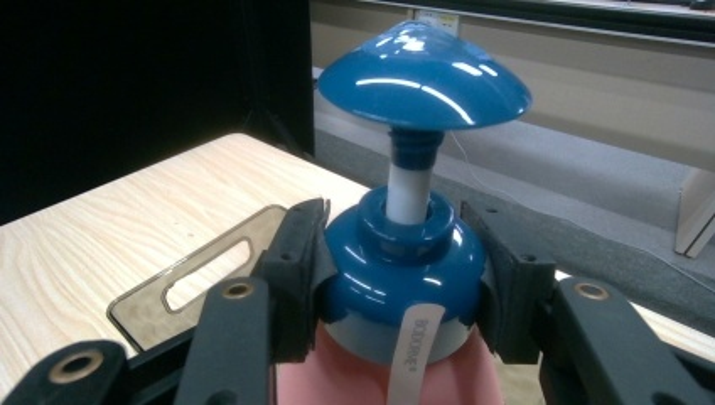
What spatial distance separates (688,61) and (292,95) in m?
1.25

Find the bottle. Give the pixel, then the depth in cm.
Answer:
(405, 279), 7.4 cm

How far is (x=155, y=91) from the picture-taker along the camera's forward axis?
1.02 meters

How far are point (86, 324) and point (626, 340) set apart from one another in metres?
0.40

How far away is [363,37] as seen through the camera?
1638mm

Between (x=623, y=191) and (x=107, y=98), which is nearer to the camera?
(x=107, y=98)

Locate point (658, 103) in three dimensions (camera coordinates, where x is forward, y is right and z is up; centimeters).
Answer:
(120.5, 99.9, 32.6)

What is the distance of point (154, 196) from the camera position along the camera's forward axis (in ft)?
1.56

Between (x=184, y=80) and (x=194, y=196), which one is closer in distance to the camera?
(x=194, y=196)

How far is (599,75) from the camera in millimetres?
1249

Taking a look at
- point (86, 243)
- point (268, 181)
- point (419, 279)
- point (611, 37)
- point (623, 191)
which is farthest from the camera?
point (623, 191)

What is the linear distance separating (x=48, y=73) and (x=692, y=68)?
172.7 cm

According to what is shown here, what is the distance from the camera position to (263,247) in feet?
1.13

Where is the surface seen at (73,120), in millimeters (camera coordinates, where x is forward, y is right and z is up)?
(847, -660, 190)

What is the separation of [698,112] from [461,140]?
3.467ft

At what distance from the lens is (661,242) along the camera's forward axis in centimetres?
144.8

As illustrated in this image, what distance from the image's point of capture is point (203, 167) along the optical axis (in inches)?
21.08

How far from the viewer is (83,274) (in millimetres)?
368
